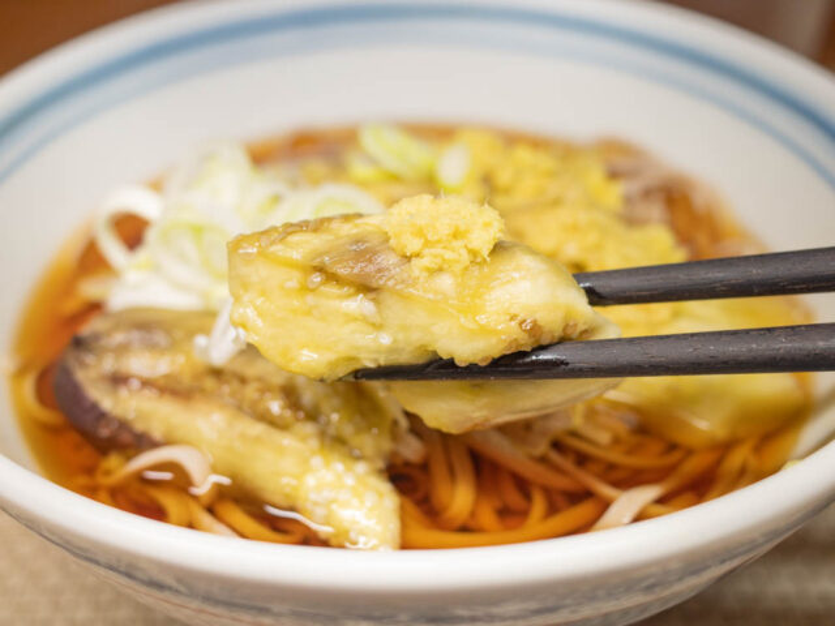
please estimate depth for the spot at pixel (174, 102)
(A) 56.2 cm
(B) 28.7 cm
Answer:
B
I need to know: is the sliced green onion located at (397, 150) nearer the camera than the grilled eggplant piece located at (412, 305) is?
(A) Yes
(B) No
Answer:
B
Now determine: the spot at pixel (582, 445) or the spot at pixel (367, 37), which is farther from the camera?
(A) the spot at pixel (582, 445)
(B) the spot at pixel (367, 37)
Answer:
B
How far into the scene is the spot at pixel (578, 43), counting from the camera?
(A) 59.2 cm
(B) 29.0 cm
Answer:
B
